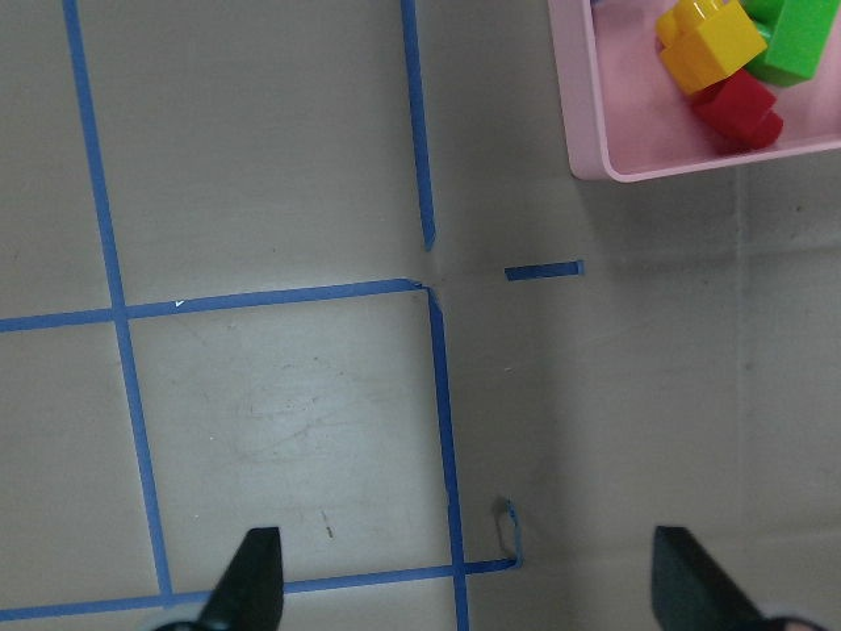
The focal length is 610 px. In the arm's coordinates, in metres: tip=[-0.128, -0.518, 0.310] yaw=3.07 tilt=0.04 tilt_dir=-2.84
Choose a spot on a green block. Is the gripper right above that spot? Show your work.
Green block: at (795, 26)
Going straight down, the gripper lands at: (428, 352)
Error right in the picture ≈ 0.256 m
Error up in the picture ≈ 0.225 m
Picture right, in the arm's axes = (cos(yaw), sin(yaw)) = (cos(3.07), sin(3.07)) = (-0.997, 0.072)
Picture up, in the arm's axes = (-sin(yaw), cos(yaw)) = (-0.072, -0.997)
Move = error right · picture right + error up · picture up = 0.256 · (-0.997, 0.072) + 0.225 · (-0.072, -0.997) = (-0.271, -0.206) m
New position = tip + move = (-0.128, -0.518) + (-0.271, -0.206) = (-0.399, -0.724) m
Length of the move = √((-0.271)² + (-0.206)²) = 0.340 m
Lined up (within 0.02 m)? 0.340 ≥ 0.02, so no
